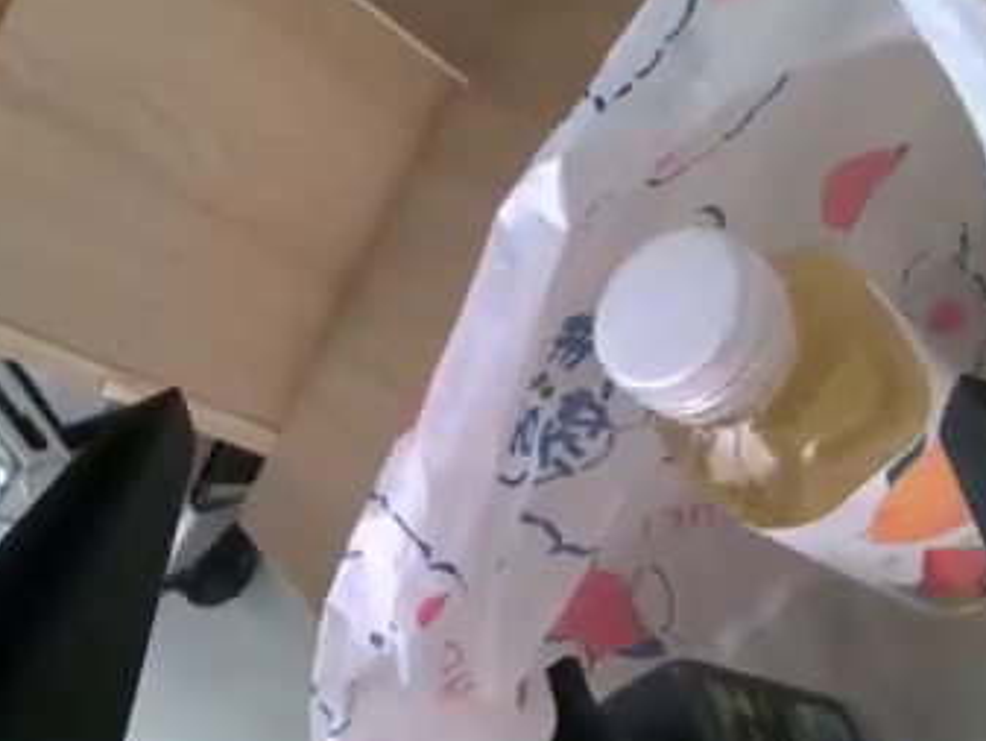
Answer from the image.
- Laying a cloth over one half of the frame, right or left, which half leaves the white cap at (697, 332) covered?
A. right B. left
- A.
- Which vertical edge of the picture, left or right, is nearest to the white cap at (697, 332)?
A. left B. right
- B.
